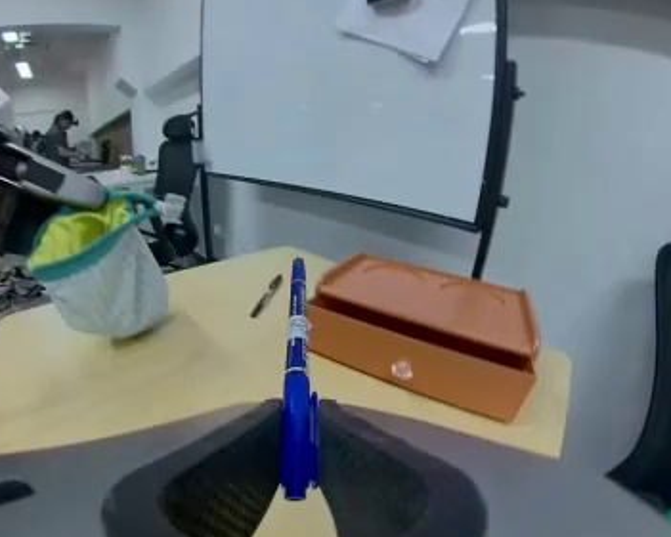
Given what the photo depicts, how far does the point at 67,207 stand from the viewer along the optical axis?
0.649ft

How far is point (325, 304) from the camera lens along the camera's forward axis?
338 mm

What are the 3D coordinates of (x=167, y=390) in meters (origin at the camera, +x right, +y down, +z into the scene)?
(-0.161, 0.121, 0.242)

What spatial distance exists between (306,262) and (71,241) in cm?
43.6

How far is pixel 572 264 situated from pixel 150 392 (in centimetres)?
91.6

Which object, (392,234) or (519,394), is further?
(392,234)

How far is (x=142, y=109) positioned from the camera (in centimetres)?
206.0

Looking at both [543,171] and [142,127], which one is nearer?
[543,171]

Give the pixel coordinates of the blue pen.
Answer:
(297, 358)

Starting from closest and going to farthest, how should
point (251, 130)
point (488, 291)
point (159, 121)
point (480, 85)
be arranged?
point (488, 291), point (480, 85), point (251, 130), point (159, 121)

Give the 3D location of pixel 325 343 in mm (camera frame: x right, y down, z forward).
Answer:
(-10, 81, 310)

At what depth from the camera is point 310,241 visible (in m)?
1.302

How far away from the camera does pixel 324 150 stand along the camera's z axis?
2.449 ft

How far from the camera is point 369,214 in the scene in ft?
3.469

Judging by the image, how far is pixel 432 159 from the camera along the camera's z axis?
22.42 inches

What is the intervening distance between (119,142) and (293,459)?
4.802 meters

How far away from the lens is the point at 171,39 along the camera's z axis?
1.435m

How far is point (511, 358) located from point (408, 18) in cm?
65.0
